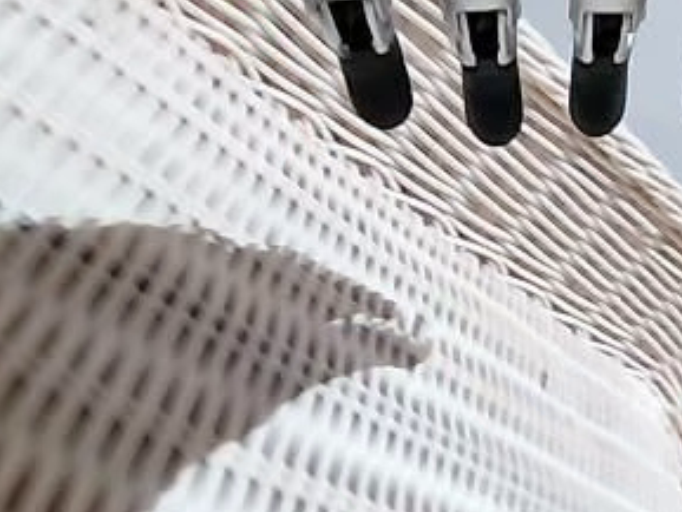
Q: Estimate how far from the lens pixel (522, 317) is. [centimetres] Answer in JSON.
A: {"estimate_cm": 24.1}
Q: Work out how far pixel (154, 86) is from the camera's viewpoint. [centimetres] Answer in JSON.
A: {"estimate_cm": 19.2}
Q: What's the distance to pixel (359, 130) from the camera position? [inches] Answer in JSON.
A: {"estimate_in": 9.0}
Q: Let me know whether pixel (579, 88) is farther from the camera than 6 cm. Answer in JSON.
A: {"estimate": true}
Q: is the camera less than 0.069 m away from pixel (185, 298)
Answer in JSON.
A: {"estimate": false}
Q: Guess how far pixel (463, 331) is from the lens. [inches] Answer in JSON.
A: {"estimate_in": 8.5}
